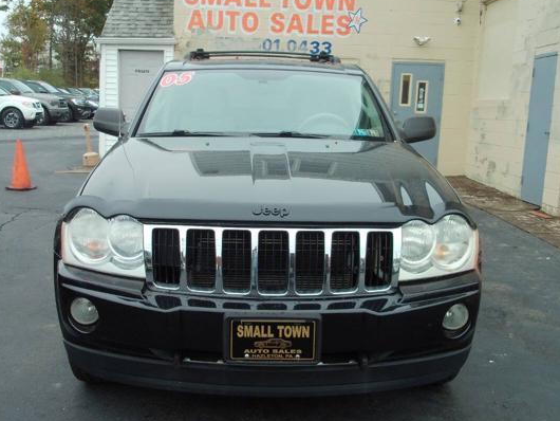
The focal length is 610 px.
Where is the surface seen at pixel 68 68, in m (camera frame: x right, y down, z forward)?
(-15.59, -10.45, 44.42)

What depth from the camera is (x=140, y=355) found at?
254 cm

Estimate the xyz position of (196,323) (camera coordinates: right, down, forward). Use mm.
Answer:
(-336, 451, 2416)

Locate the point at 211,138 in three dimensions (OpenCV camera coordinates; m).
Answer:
(-0.40, -0.42, 3.57)

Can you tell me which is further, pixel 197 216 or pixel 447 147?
pixel 447 147

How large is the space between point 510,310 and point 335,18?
352 inches

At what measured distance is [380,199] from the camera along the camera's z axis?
8.71ft

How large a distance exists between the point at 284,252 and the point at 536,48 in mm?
8521

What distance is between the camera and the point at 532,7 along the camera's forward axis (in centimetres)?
979

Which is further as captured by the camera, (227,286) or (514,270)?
(514,270)

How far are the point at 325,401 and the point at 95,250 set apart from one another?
142 cm

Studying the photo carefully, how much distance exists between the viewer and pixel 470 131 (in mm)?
12381

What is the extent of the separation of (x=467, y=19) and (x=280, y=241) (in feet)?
36.8

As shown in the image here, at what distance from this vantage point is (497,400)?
328cm

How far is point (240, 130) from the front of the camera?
3698 mm

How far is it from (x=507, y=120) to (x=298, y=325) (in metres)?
9.23

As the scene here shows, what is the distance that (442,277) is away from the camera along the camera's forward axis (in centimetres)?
266

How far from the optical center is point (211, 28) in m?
12.4

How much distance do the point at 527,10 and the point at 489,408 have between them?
27.8ft

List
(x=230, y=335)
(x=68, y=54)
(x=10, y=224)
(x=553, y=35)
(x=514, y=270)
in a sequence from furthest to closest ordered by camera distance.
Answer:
(x=68, y=54)
(x=553, y=35)
(x=10, y=224)
(x=514, y=270)
(x=230, y=335)

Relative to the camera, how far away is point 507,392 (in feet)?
11.1

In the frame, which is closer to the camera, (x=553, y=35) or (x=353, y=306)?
(x=353, y=306)

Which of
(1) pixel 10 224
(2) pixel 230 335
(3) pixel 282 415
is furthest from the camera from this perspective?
(1) pixel 10 224
